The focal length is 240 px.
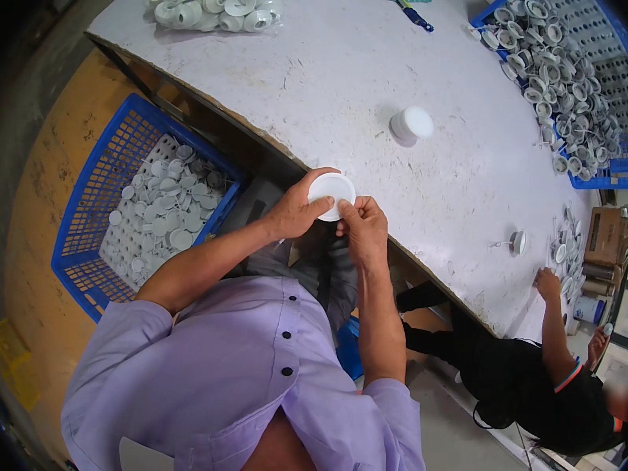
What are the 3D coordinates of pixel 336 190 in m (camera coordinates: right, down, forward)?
(0.032, -0.065, 0.348)

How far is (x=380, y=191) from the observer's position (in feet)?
1.354

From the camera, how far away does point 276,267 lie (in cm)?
48.2

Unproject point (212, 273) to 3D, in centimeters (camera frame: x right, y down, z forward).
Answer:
(-14.6, 5.3, 32.4)

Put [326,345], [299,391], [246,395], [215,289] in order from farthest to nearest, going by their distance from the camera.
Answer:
[215,289]
[326,345]
[299,391]
[246,395]

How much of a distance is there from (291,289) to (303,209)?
0.139 m

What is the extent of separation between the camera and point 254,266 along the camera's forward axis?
467 millimetres

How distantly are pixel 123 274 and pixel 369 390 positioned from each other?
1.252 meters

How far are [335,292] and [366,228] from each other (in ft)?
0.757

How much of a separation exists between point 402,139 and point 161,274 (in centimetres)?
47.0

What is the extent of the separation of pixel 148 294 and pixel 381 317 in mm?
356

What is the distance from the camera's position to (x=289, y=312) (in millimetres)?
323

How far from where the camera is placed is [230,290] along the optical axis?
14.55 inches

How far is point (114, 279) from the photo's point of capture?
3.035 ft

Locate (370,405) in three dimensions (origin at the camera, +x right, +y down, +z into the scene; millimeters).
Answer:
(66, 203, 229)

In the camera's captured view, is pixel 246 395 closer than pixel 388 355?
Yes

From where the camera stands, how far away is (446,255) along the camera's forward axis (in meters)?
0.446

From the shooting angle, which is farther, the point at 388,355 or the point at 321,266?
the point at 321,266

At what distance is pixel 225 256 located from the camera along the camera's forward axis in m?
0.321

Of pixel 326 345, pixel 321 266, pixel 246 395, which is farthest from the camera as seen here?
pixel 321 266

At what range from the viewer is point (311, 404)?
0.188 metres

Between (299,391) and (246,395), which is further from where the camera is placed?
(299,391)

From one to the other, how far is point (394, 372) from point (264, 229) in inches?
12.28
